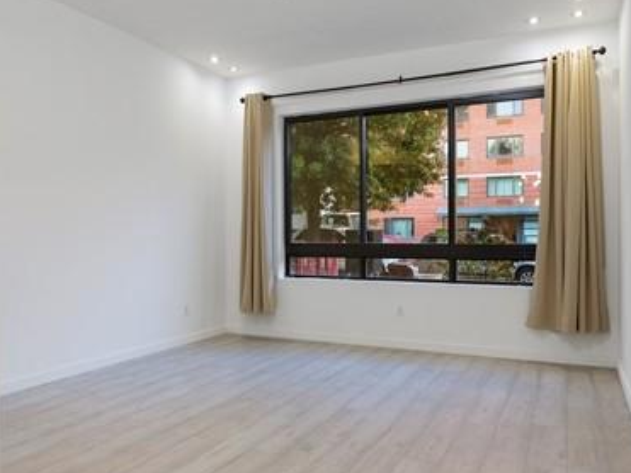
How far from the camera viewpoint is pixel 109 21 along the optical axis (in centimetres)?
432

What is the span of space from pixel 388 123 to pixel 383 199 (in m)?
0.77

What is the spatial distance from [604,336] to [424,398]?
1.81m

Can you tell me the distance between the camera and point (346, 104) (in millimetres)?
5341

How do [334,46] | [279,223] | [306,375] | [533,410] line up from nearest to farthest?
[533,410] < [306,375] < [334,46] < [279,223]

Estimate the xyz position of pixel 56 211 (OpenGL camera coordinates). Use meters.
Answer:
(-1.94, 0.18, -3.97)

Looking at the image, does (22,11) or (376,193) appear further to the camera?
(376,193)

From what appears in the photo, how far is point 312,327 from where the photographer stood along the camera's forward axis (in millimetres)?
5480

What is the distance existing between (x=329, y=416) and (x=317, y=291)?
239 centimetres

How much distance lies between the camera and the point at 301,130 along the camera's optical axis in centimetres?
576

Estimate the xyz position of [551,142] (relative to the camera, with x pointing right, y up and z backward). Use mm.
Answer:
(1958, 778, -4314)

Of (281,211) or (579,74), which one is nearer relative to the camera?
(579,74)

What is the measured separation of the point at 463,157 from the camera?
194 inches

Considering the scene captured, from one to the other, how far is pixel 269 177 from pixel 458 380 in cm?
284

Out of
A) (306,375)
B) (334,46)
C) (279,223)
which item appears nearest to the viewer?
(306,375)

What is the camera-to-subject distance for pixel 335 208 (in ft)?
18.2

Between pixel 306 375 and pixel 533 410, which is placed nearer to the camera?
pixel 533 410

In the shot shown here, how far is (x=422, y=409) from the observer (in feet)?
10.7

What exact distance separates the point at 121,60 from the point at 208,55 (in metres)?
0.89

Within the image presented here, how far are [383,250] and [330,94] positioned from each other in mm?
1686

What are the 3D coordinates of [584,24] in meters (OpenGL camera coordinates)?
(2.23, 1.75, -4.33)

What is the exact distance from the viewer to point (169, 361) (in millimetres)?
4489

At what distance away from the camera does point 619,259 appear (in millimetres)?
4047
